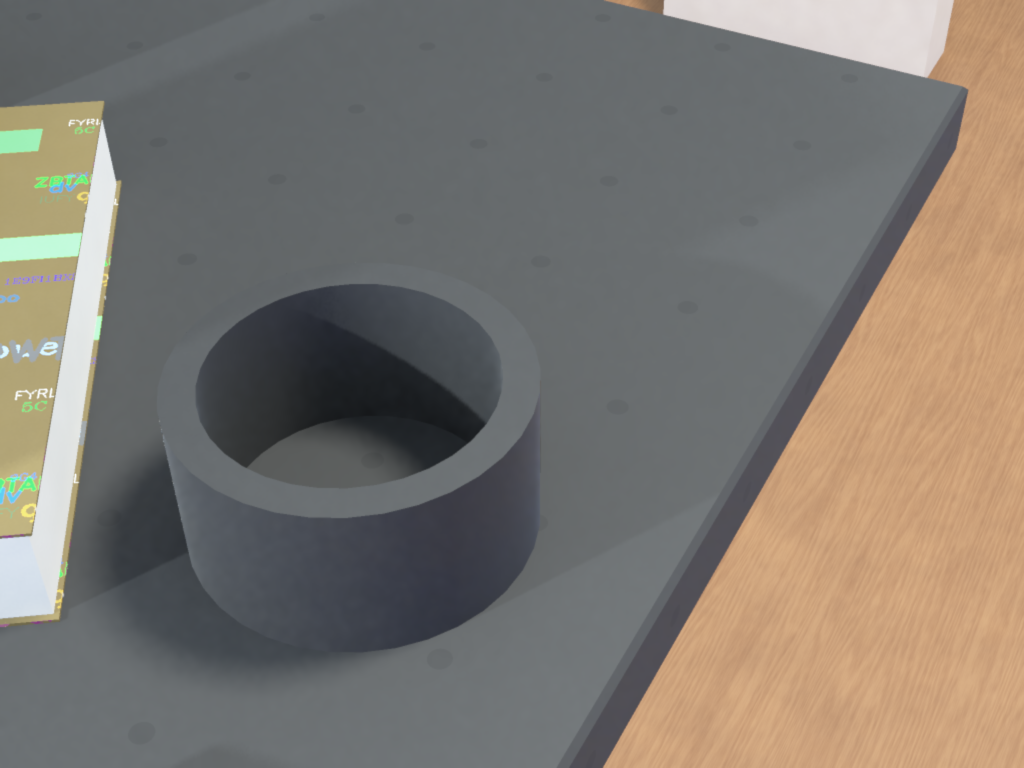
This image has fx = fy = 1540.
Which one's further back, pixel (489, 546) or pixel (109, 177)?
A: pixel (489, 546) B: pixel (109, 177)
B: pixel (109, 177)
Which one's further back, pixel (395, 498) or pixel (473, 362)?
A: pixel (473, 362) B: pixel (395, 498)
A: pixel (473, 362)
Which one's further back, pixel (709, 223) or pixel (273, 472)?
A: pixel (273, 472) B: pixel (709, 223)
B: pixel (709, 223)
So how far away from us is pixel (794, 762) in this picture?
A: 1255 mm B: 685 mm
A: 1255 mm
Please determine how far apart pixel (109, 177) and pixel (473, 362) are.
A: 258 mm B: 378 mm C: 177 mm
C: 177 mm
